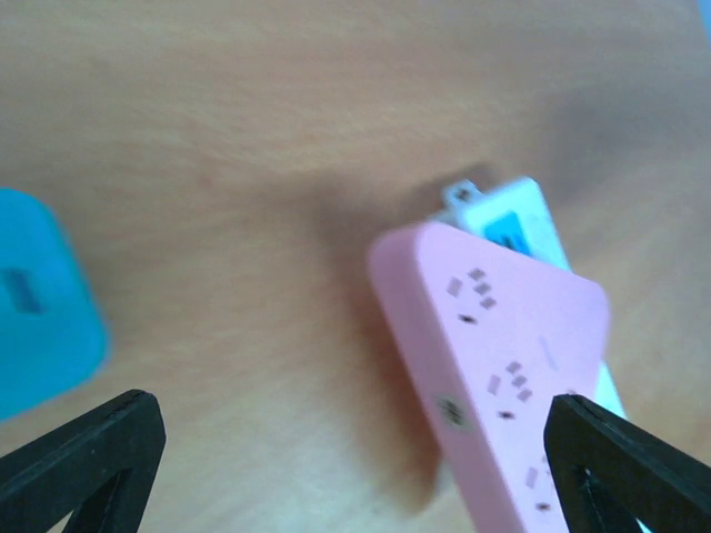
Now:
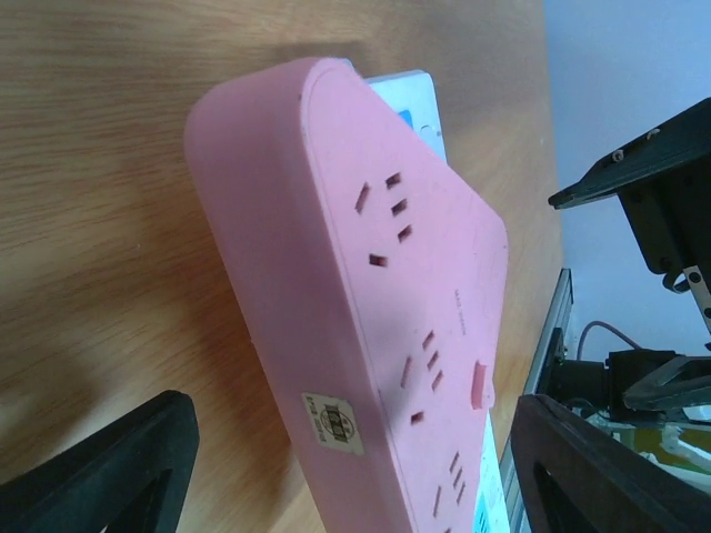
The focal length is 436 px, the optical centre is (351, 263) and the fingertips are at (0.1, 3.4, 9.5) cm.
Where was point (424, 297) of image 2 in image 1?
[508, 340]
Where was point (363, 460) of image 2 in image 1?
[469, 435]
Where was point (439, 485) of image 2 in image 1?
[532, 467]
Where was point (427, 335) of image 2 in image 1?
[510, 363]
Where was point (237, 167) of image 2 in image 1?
[390, 278]
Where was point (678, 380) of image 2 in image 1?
out of view
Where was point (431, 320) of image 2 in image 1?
[515, 354]
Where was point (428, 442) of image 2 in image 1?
[519, 434]
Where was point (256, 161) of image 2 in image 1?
[398, 275]
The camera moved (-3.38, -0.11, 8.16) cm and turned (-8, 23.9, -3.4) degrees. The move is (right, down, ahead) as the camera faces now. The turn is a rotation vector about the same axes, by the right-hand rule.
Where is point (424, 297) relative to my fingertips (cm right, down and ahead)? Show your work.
Match in image 1: (508, 340)
Lens distortion: small
Without the rotation = (508, 340) rotated by (8, -23.9, 3.4) degrees = (316, 278)
Disparity in x = 316 − 424 = -108 px
Pixels from centre = 316 − 351 = -35 px
Depth = (focal length × move right − pixels from centre × move ahead) / disparity = (436 × (-3.38) − (-35) × 8.16) / (-108) = (-1473.68 − (-285.6)) / (-108) = -1188.08 / (-108) = 11.0 cm
Right of the camera = (x − centre x) × depth / focal length = (424 − 351) × 11.0 / 436 = 1.8 cm
Down from the camera = (y − centre y) × depth / focal length = (297 − 263) × 11.0 / 436 = 0.9 cm
From the fingertips = (right, down, depth) − fingertips = (1.8, 0.9, 11.0) − (0.1, 3.4, 9.5) = (1.7, -2.5, 1.5) cm
Would closing now pinch that exact spot? no
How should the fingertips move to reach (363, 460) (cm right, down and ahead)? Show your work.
Match in image 1: (469, 435)
Lens distortion: small
Without the rotation = (469, 435) rotated by (8, -23.9, 3.4) degrees = (275, 366)
Disparity in y = 366 − 460 = -94 px
Pixels from centre = 366 − 263 = 103 px
Depth = (focal length × move down − pixels from centre × move ahead) / disparity = (436 × (-0.11) − 103 × 8.16) / (-94) = (-47.96 − 840.48) / (-94) = -888.44 / (-94) = 9.5 cm
Right of the camera = (x − centre x) × depth / focal length = (363 − 351) × 9.5 / 436 = 0.3 cm
Down from the camera = (y − centre y) × depth / focal length = (460 − 263) × 9.5 / 436 = 4.3 cm
From the fingertips = (right, down, depth) − fingertips = (0.3, 4.3, 9.5) − (0.1, 3.4, 9.5) = (0.2, 0.9, 0.0) cm
Would closing now pinch that exact spot? yes
